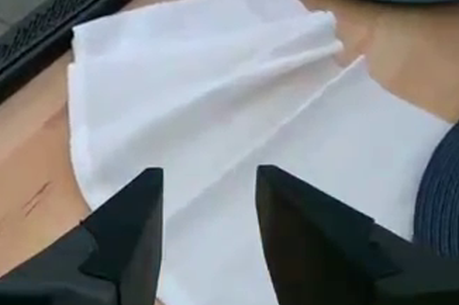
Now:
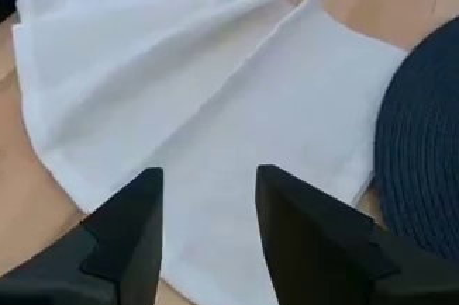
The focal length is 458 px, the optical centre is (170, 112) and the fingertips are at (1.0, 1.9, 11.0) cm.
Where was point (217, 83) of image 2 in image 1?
[260, 139]
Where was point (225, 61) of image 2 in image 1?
[269, 117]
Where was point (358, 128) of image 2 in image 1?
[398, 197]
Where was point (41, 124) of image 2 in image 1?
[87, 162]
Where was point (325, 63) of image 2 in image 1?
[368, 129]
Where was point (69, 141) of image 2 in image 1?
[112, 182]
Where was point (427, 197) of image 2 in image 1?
out of view
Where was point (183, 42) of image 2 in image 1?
[228, 95]
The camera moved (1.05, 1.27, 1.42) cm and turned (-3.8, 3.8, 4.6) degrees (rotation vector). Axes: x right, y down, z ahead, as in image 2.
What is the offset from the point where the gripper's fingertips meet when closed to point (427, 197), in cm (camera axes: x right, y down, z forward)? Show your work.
Match in image 1: out of view, so can't triangulate
Depth ≈ 25.3 cm
Right of the camera ≈ 14.4 cm
Down from the camera ≈ 4.8 cm
Offset = (right, down, depth) - fingertips = (14.4, 4.8, 25.3) - (1.0, 1.9, 11.0) = (13.4, 2.9, 14.3) cm
Between the fingers? no
